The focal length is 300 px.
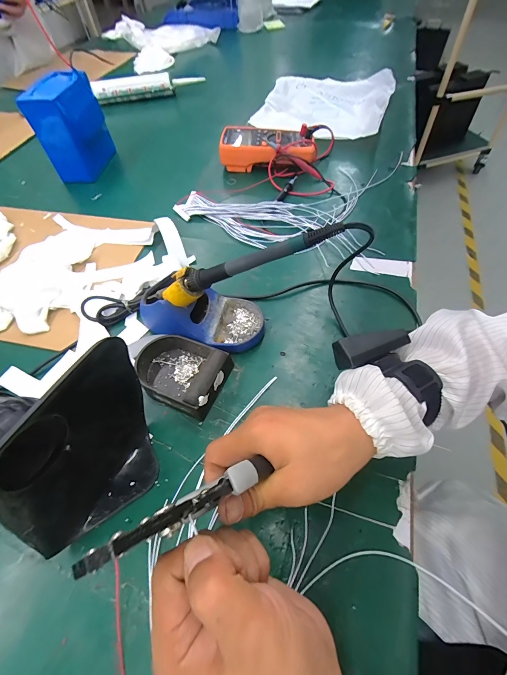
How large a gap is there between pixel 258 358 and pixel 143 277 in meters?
0.212

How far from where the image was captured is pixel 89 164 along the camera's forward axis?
0.589 m

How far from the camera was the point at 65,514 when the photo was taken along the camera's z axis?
0.268 m

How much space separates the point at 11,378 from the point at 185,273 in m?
0.254

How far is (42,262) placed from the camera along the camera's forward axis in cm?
46.4

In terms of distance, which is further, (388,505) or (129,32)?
(129,32)

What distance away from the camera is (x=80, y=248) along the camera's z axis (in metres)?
0.494

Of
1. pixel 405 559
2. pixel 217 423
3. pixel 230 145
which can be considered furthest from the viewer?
pixel 230 145

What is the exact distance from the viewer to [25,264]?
0.456m

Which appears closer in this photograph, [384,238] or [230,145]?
[384,238]

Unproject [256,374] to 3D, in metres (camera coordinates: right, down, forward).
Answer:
(0.004, 0.044, 0.360)

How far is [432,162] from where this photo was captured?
5.114 feet

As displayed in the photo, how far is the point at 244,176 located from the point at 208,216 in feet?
0.443

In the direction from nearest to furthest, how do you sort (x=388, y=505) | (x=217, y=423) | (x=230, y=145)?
(x=388, y=505) → (x=217, y=423) → (x=230, y=145)

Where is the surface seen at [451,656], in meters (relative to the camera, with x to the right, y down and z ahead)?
(0.205, 0.330, 0.312)

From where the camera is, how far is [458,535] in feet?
1.159

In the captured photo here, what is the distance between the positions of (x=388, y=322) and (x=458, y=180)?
1.811 m

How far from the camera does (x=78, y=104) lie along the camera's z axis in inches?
21.18

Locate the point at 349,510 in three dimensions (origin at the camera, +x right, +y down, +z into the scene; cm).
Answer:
(8.8, 15.9, 27.7)

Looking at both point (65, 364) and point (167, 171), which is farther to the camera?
point (167, 171)

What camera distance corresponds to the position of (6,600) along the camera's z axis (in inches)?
10.26

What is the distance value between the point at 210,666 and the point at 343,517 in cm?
16.8

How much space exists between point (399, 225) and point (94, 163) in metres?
0.586
